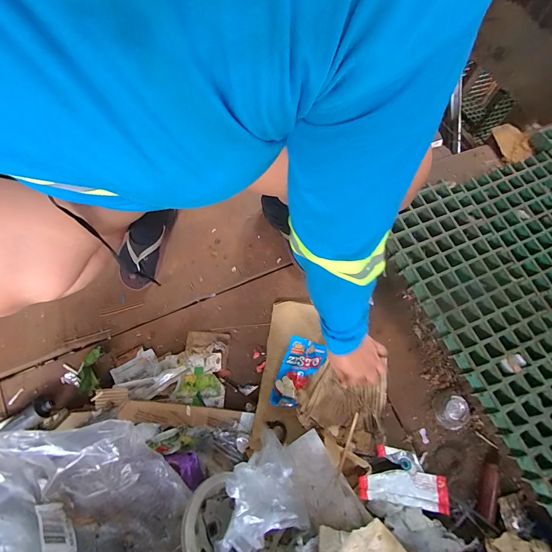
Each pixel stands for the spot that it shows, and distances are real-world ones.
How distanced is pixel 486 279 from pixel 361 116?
0.638m

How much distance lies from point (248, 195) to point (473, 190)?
0.530 m

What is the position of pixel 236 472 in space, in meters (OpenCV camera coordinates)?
(-0.058, 0.289, 0.448)

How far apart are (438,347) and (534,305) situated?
0.720 ft

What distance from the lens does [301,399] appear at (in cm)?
52.6

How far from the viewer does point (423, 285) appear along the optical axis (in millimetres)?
623

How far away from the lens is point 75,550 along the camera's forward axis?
1.391ft

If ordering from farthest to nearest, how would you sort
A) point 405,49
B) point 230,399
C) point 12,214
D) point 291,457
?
point 230,399 → point 291,457 → point 12,214 → point 405,49

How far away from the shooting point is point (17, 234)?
0.357m

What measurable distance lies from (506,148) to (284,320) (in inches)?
29.97

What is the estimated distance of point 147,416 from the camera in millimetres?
556

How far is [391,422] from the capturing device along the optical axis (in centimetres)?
60.2

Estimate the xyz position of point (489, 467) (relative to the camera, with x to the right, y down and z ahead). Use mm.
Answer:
(398, 356, 571)

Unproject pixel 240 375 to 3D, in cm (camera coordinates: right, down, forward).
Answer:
(-7.4, 20.6, 63.2)

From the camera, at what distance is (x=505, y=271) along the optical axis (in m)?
0.660

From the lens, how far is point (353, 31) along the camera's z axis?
4.75 inches

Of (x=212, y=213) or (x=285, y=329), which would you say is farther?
(x=212, y=213)

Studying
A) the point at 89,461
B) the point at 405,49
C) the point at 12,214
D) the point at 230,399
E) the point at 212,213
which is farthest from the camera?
the point at 212,213

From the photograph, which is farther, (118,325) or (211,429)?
(118,325)

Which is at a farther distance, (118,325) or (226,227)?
(226,227)

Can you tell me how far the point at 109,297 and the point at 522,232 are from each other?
0.938m

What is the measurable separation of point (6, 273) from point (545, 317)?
0.920m

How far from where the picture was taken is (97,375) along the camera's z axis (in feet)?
2.018
